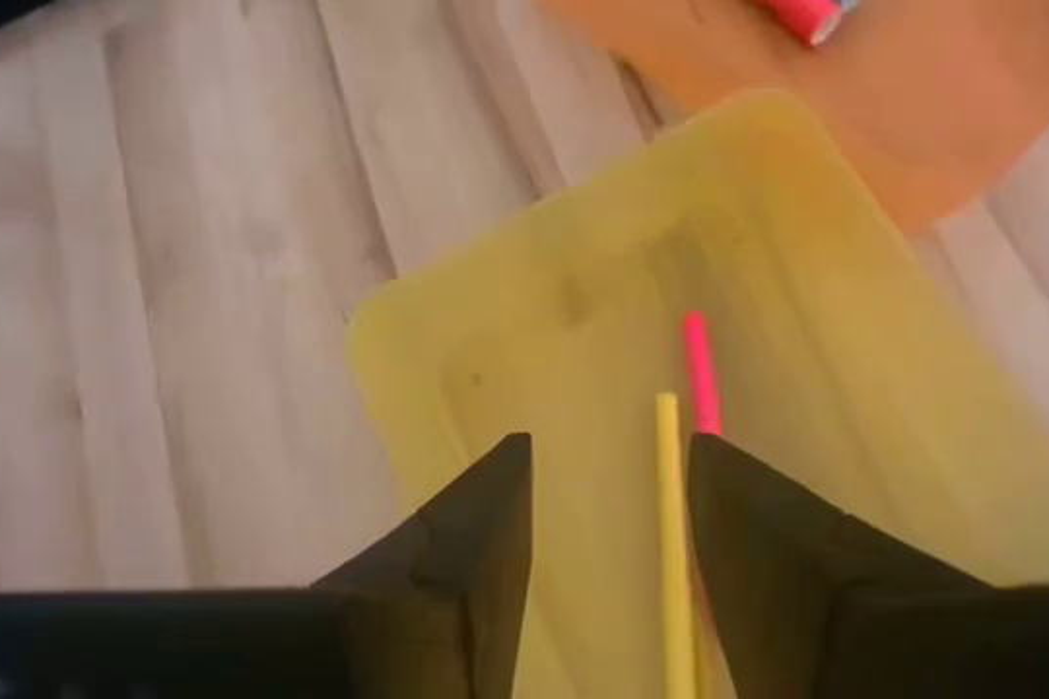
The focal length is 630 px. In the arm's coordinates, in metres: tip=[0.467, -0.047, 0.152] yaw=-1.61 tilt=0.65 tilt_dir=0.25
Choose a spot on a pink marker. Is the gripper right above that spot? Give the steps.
Pink marker: pixel (700, 375)
Where the gripper would land: (663, 494)
Gap right in the image: about 0.017 m
Gap up in the image: about 0.049 m
Image right, in the arm's axes = (cos(yaw), sin(yaw)) = (cos(-1.61), sin(-1.61)) = (-0.039, -0.999)
Image up, in the arm's axes = (-sin(yaw), cos(yaw)) = (0.999, -0.039)
Move = gap right * image right + gap up * image up = 0.017 * (-0.039, -0.999) + 0.049 * (0.999, -0.039) = (0.048, -0.019) m
Target = tip + move = (0.467, -0.047) + (0.048, -0.019) = (0.515, -0.066) m
Length of the move = sqrt(0.048^2 + (-0.019)^2) = 0.052 m
Lined up (within 0.02 m)? 0.052 >= 0.02, so no
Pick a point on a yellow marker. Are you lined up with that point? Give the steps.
Yellow marker: pixel (669, 515)
Where the gripper would land: (663, 494)
Gap right in the image: about 0.002 m
Gap up in the image: about -0.008 m
Image right, in the arm's axes = (cos(yaw), sin(yaw)) = (cos(-1.61), sin(-1.61)) = (-0.039, -0.999)
Image up, in the arm's axes = (-sin(yaw), cos(yaw)) = (0.999, -0.039)
Move = gap right * image right + gap up * image up = 0.002 * (-0.039, -0.999) + (-0.008) * (0.999, -0.039) = (-0.008, -0.002) m
Target = tip + move = (0.467, -0.047) + (-0.008, -0.002) = (0.459, -0.049) m
Length of the move = sqrt((-0.008)^2 + (-0.002)^2) = 0.008 m
Lined up (within 0.02 m)? 0.008 < 0.02, so yes
